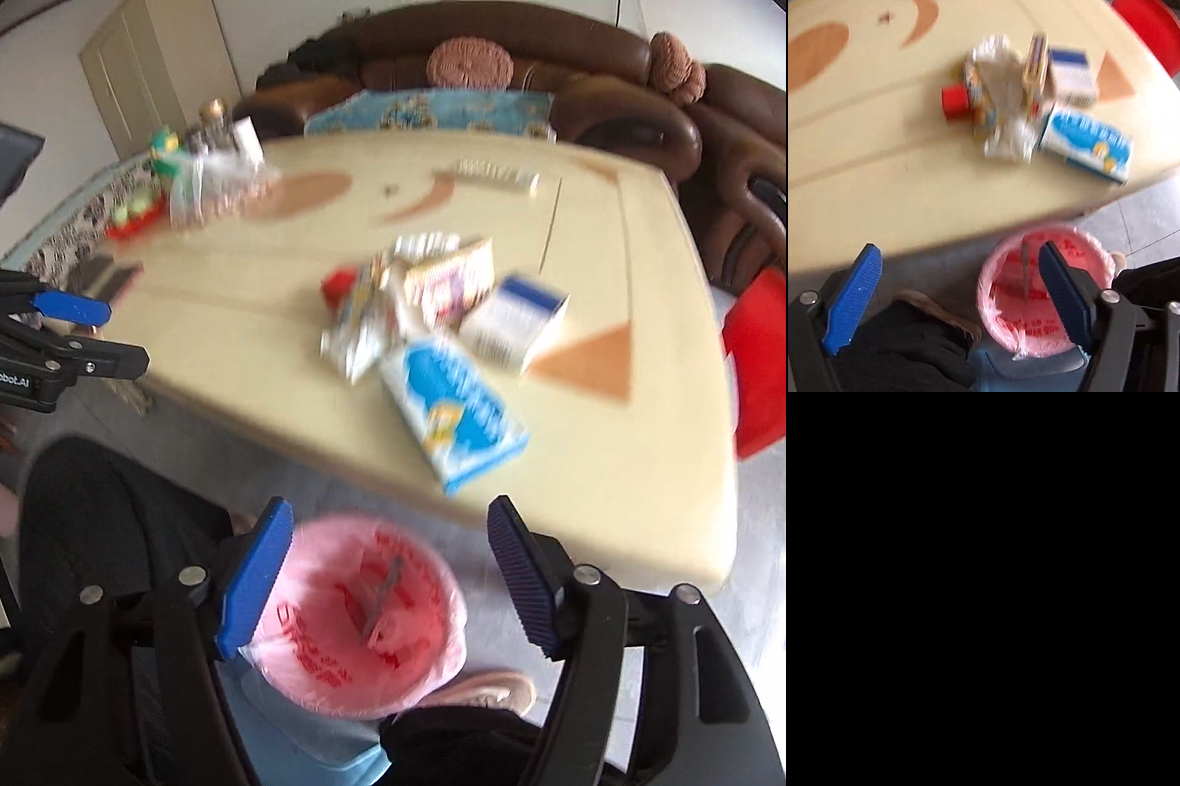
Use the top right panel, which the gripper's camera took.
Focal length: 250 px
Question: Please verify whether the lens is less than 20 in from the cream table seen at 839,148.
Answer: Yep.

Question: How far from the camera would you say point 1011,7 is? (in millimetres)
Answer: Point 1011,7 sits about 359 mm away.

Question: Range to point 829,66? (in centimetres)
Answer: Its depth is about 32.2 cm.

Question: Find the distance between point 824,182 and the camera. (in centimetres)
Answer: Close to 27.2 cm.

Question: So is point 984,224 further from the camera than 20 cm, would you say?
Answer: Yep.

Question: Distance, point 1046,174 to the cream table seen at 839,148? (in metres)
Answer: It comes to 0.259 m.

